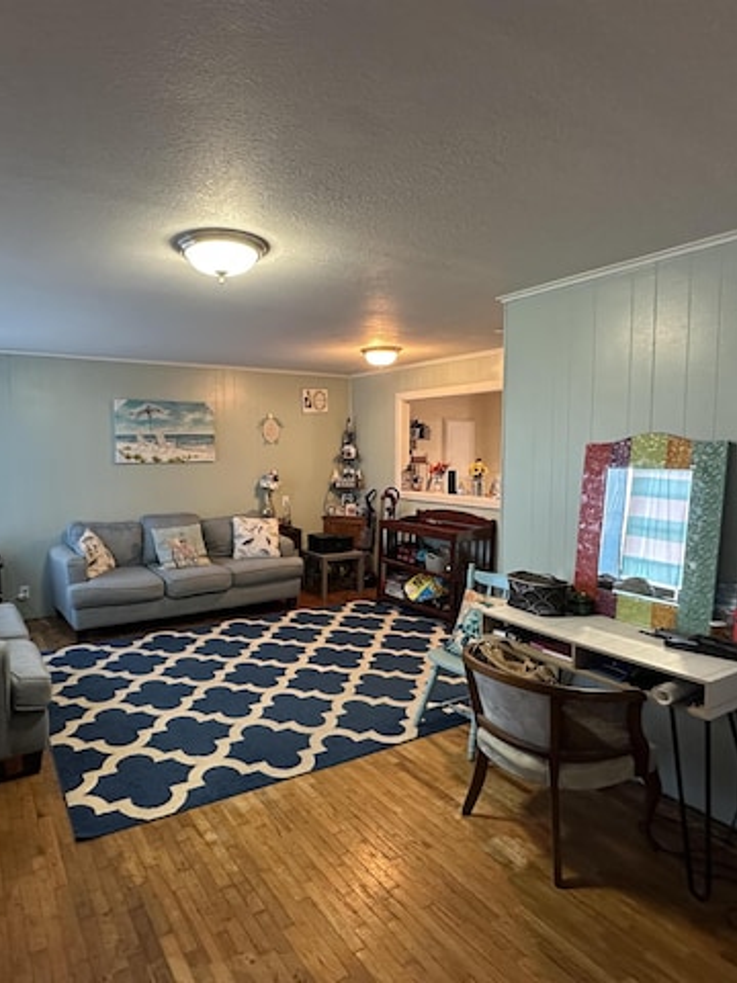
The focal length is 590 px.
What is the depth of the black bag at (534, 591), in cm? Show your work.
Edge pixels: (507, 589), (568, 599)
Real size: about 29.9 cm
Size in the image = sqrt((568 - 507)^2 + (599 - 589)^2) = 62 px
Distance = focal length * real size / size in the image = 590 * 29.9 / 62 = 284.5 cm
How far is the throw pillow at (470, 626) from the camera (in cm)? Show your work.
Edge pixels: (482, 593), (455, 656)
Real size: about 37.1 cm
Size in the image = sqrt((482 - 455)^2 + (656 - 593)^2) = 69 px
Distance = focal length * real size / size in the image = 590 * 37.1 / 69 = 317.2 cm
